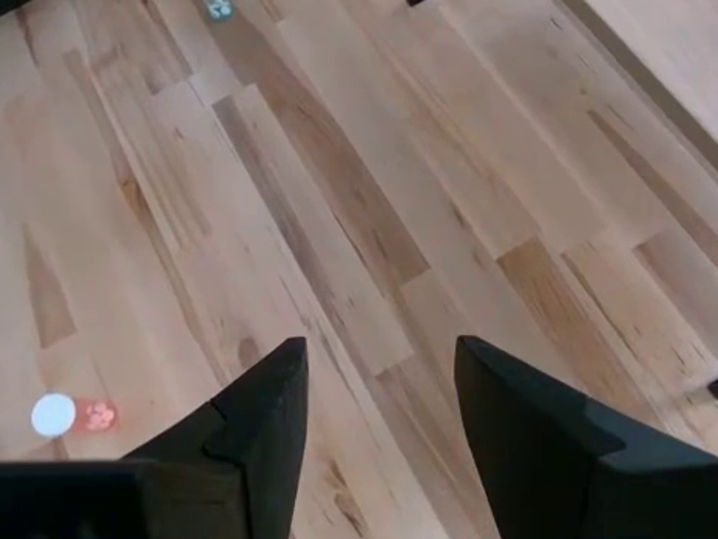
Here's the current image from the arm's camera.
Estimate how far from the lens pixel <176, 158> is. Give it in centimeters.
42.6 centimeters
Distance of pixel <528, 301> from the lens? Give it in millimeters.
371 millimeters
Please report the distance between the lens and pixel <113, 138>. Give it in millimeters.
437 millimeters
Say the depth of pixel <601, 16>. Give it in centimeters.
26.5 centimeters
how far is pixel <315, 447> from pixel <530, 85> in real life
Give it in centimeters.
33.6 centimeters
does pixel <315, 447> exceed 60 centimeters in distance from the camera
no
